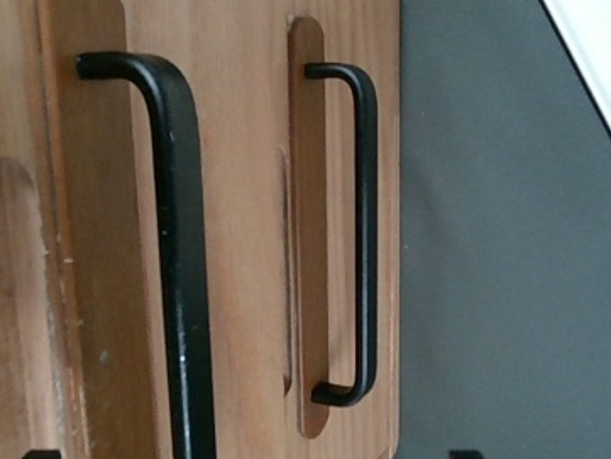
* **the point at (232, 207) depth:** 256 millimeters
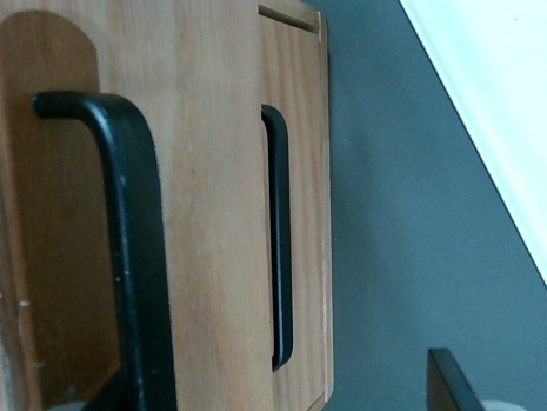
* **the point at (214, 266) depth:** 195 millimeters
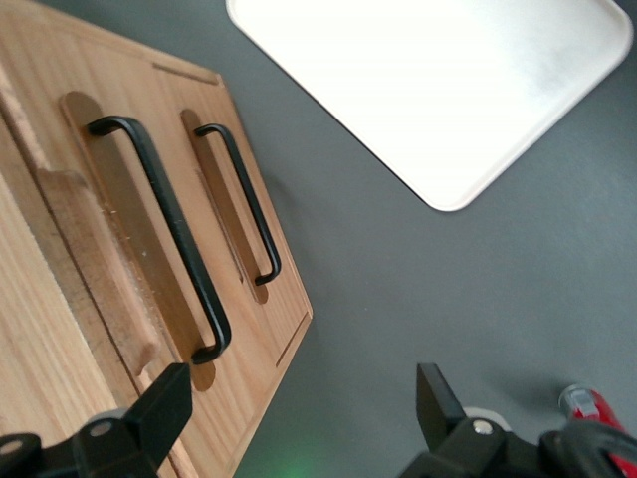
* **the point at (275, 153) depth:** 500 millimeters
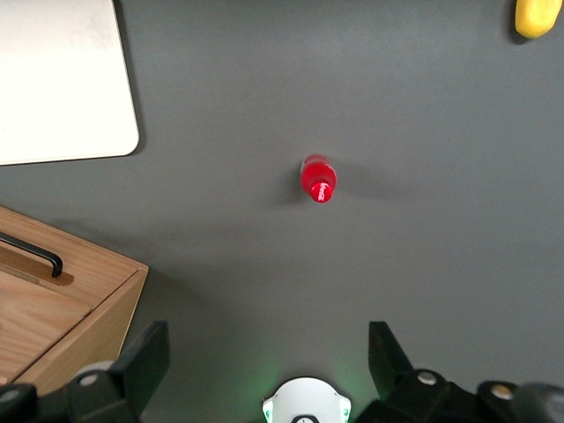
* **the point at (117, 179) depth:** 618 millimeters
